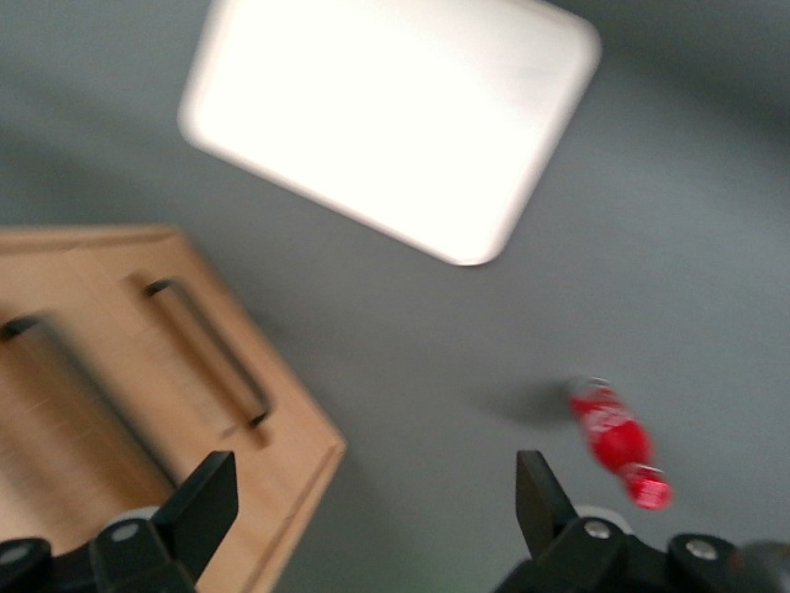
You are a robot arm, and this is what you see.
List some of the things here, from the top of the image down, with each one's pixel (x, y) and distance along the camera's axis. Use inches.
white rectangular panel: [431, 125]; 20.1 in
wooden cabinet: [126, 361]; 14.9 in
red soda bottle: [619, 441]; 16.7 in

